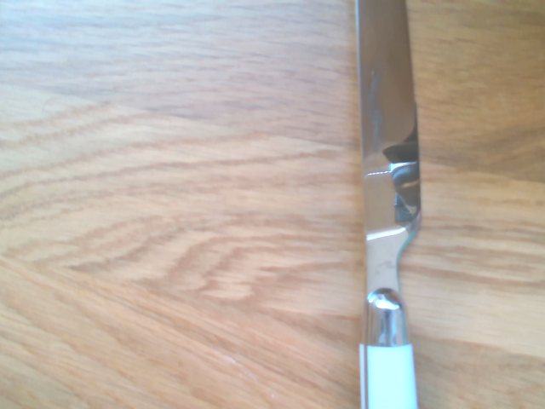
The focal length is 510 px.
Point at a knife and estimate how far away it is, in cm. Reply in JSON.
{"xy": [387, 93], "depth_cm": 15.6}
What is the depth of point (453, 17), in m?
0.158
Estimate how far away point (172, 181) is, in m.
0.158
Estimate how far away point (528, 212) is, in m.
0.155
